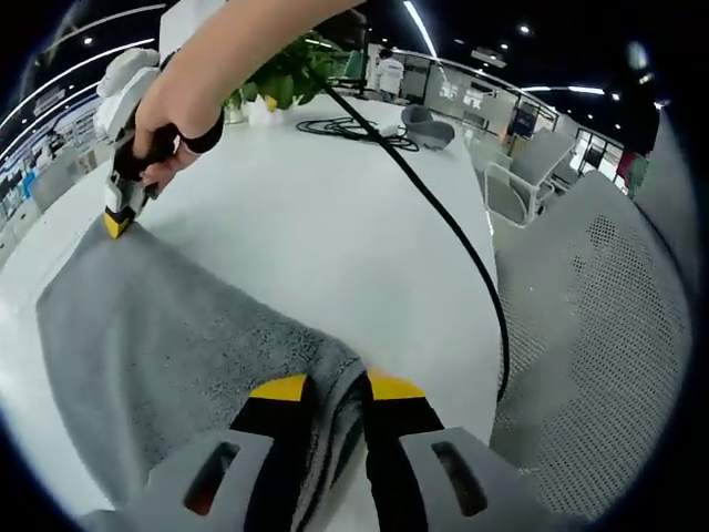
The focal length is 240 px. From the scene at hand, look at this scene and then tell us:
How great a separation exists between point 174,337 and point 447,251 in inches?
9.92

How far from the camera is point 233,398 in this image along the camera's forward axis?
0.333ft

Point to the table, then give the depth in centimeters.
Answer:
(332, 211), 25.2 centimeters

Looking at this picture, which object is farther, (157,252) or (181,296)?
(157,252)

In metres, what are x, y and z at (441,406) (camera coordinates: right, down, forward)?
(0.060, 0.085, 0.121)

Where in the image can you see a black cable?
[448, 220]

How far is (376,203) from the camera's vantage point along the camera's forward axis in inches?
10.82

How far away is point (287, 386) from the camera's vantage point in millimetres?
92

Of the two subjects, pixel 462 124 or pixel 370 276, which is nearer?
pixel 370 276

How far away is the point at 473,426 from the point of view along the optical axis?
110mm

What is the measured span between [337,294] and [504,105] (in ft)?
22.103

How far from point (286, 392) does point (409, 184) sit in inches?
12.80

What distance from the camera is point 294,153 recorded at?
0.376 m

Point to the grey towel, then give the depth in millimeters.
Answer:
[166,333], 124 millimeters

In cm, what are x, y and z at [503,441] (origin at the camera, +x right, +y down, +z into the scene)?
(10.7, 11.5, 9.8)

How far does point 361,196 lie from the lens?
282 mm

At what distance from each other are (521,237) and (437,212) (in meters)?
0.115

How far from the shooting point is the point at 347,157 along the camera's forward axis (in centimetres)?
37.9

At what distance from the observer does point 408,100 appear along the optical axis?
480.2cm

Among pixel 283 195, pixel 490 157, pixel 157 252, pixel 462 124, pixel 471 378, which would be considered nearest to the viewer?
pixel 471 378
